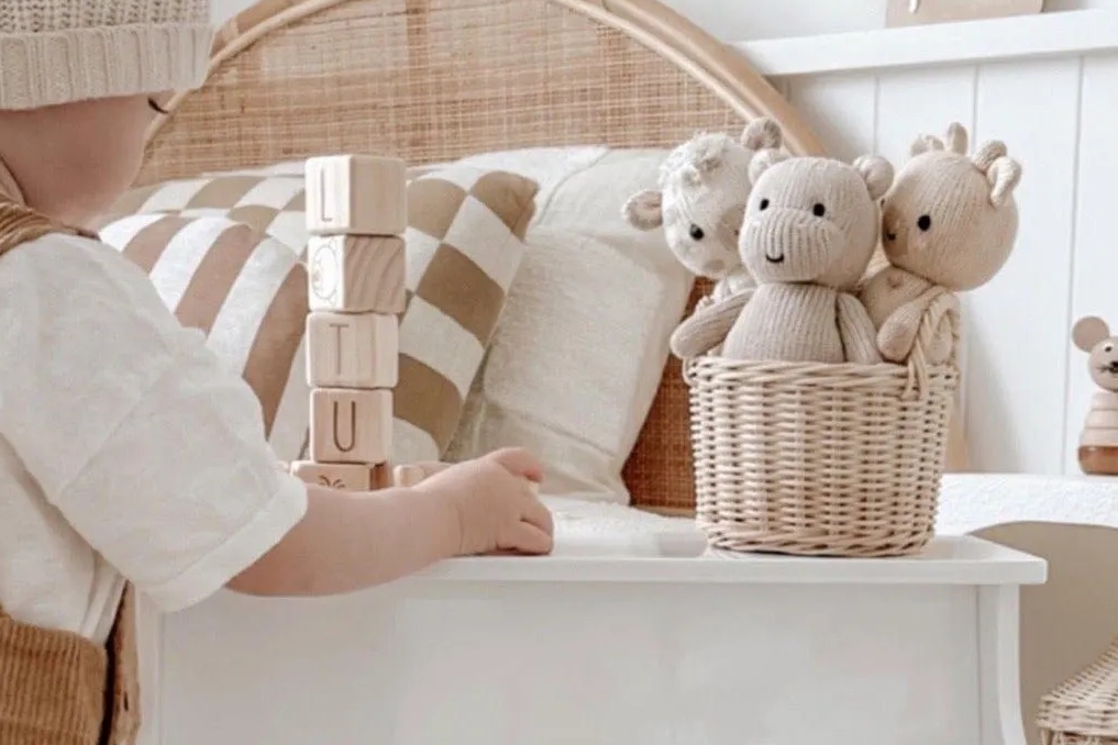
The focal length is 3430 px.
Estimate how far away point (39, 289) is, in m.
1.58
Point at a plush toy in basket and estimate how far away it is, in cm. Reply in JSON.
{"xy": [811, 381], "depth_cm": 174.1}
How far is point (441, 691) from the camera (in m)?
1.79
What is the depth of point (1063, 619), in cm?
259.2
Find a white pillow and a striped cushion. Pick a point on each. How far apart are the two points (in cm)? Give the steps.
White pillow: pixel (578, 324), depth ≈ 240.7 cm
Striped cushion: pixel (436, 270), depth ≈ 232.6 cm
Offset across the image ≈ 10.0 cm
Depth offset = 240.7 − 232.6 = 8.1 cm
Distance = √(offset across the image² + depth offset²) = √(10.0² + 8.1²) = 12.9 cm
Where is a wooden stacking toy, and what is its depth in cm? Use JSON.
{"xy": [356, 320], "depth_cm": 177.8}
